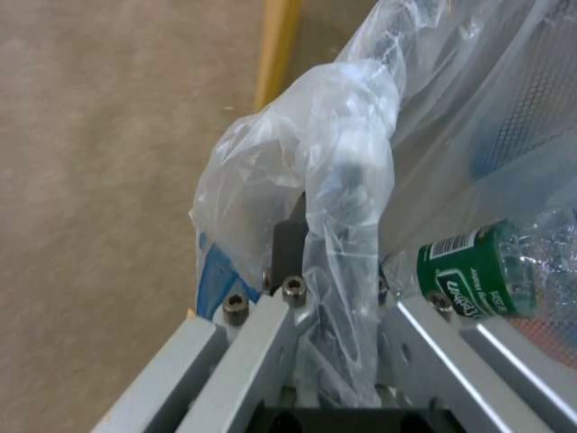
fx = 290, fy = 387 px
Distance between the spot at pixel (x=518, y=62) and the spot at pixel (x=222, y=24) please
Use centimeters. Approx. 57.7 centimeters
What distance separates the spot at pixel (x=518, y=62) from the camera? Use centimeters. Approx. 16.4 centimeters
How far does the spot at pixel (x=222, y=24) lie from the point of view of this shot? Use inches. Approx. 24.2 inches
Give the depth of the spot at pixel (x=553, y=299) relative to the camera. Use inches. Approx. 7.0 inches
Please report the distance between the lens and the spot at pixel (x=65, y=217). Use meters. Approx. 0.433 meters
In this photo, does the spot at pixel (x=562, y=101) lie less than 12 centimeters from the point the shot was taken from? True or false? False
